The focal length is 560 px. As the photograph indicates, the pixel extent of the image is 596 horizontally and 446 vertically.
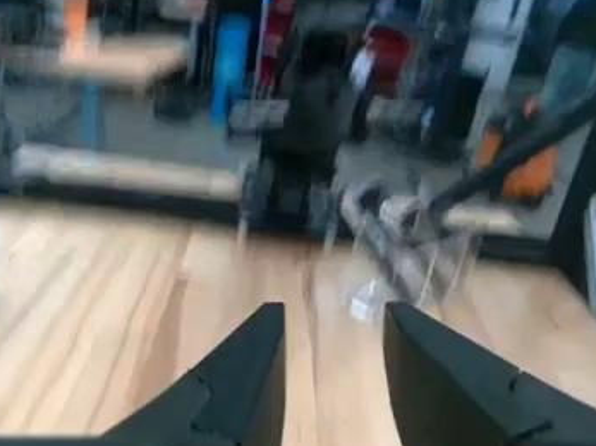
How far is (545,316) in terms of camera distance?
0.617 m

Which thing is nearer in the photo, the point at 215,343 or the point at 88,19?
the point at 215,343

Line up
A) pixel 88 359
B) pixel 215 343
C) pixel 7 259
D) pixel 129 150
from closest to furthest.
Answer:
pixel 88 359 < pixel 215 343 < pixel 7 259 < pixel 129 150

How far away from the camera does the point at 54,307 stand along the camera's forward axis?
0.494 m

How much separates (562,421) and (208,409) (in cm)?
4.0

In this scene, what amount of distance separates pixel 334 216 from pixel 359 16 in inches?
10.62

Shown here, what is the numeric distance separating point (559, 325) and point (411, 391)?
1.929ft

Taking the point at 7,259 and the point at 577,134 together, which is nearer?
the point at 7,259

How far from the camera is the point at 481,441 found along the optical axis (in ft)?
0.212

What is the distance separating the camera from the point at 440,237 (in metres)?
0.585

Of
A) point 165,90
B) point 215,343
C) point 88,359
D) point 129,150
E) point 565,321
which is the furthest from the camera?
point 129,150

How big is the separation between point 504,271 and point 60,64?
5.133 feet

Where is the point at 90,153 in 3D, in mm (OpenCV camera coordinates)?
(-823, -275, 2187)

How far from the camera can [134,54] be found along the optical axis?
202.8 centimetres

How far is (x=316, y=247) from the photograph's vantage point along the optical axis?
0.685 metres

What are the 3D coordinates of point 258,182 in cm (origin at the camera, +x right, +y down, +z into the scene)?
(-5.4, -5.4, 74.9)

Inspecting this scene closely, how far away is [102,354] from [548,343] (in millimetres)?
434

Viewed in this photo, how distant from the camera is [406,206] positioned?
602mm

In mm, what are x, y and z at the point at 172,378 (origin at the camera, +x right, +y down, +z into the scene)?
(-100, 123, 436)

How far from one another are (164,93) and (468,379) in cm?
209.5

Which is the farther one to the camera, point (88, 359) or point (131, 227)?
point (131, 227)

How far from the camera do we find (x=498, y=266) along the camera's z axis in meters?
0.714

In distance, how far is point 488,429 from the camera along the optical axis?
0.063 meters
